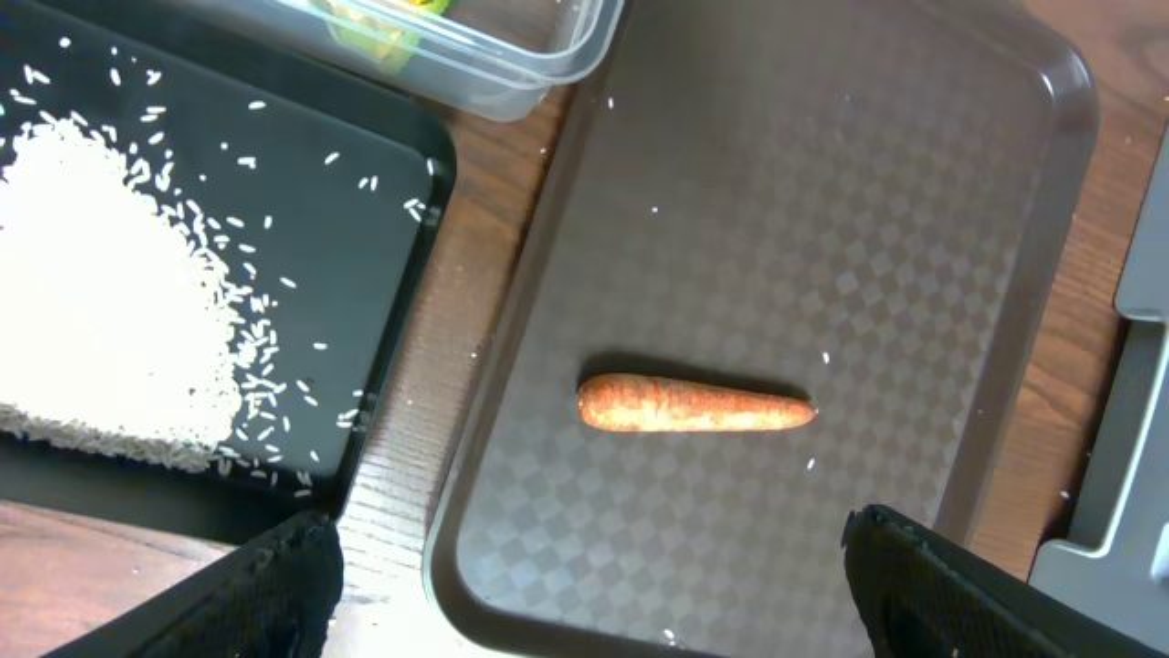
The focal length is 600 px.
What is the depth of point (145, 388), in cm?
25.1
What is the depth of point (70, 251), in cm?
24.2
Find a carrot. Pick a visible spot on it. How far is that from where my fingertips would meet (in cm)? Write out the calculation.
Where the fingertips would meet: pixel (582, 540), depth ≈ 9.5 cm
Carrot: pixel (631, 403), depth ≈ 28.3 cm
Ahead = object depth - fingertip depth = 28.3 - 9.5 = 18.8 cm
Right of the fingertips ≈ 2.1 cm
Down from the fingertips ≈ 0.1 cm
Straight-line distance = sqrt(ahead^2 + right^2 + down^2) = sqrt(18.8^2 + 2.1^2 + 0.1^2) = 18.9 cm
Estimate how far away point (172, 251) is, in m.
0.251
